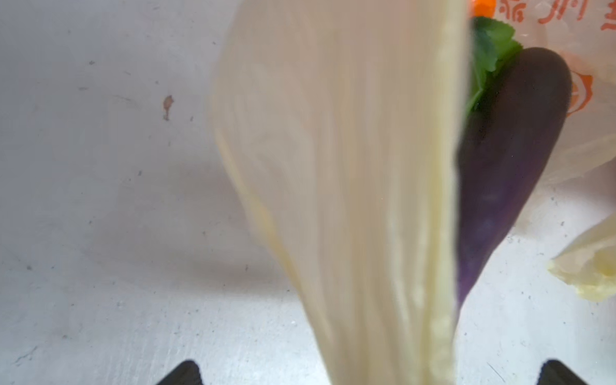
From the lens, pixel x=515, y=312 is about 22.0 centimeters away.
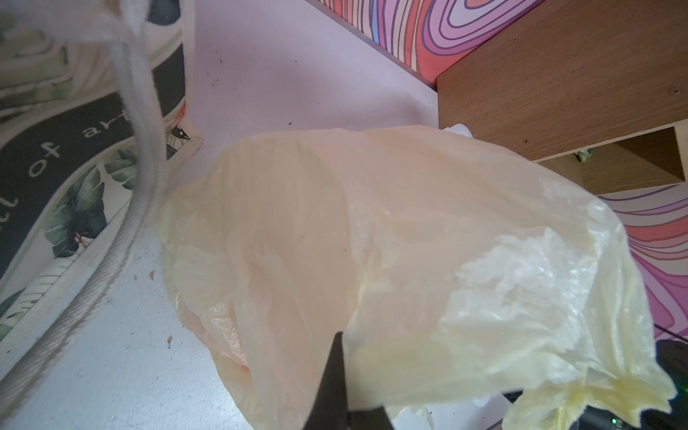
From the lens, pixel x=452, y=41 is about 50.7 centimeters away.
